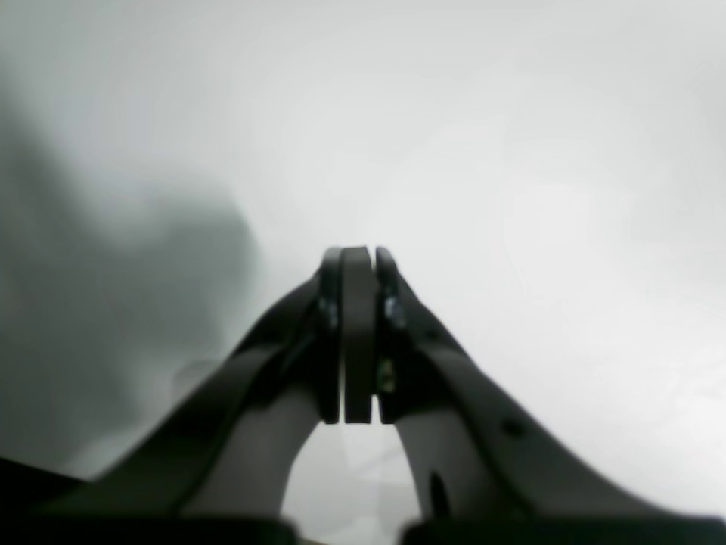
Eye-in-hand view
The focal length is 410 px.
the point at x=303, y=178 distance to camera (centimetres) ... 21
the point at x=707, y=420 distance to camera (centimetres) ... 17
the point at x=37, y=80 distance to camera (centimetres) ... 22
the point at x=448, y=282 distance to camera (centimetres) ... 19
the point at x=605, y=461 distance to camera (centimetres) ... 18
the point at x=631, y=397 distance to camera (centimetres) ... 17
